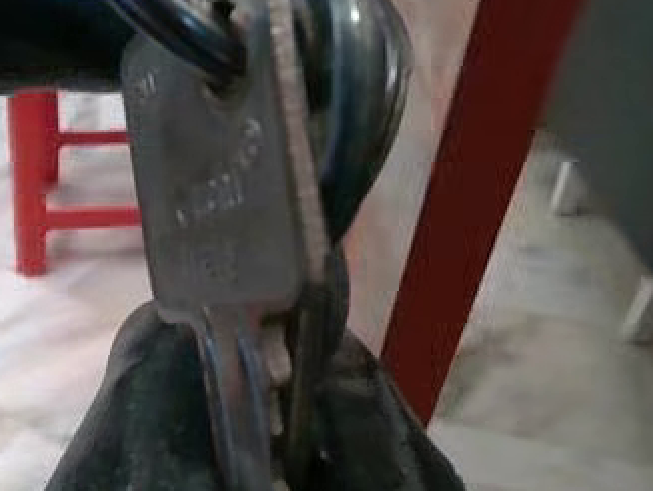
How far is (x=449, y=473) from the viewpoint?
6.7 cm

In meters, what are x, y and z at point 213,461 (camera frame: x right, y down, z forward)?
(-0.009, 0.017, 0.060)

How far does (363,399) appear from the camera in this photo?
2.66 inches

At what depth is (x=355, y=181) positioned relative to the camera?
0.065m

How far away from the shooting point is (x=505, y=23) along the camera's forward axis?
143 millimetres

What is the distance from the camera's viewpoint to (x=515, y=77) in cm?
14.8

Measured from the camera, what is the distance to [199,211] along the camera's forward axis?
68mm

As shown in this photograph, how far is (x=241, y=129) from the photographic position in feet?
0.206

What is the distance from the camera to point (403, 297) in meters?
0.169

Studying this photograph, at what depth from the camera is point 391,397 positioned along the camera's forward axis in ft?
0.231

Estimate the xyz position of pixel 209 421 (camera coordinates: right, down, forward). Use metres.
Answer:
(-0.009, 0.014, 0.063)
